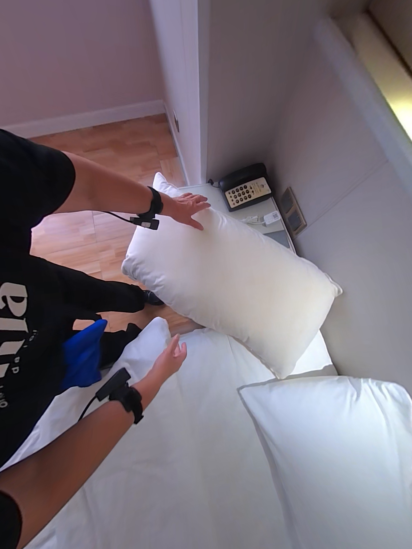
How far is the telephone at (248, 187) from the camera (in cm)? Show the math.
Edges: (222, 195), (268, 178)
Actual size across the view ≈ 21.0 cm
Apparent size = √((268 - 222)² + (195 - 178)²) = 49 px
Focal length ≈ 180 px
Distance = focal length · actual size / apparent size = 180 · 21.0 / 49 = 77.1 cm
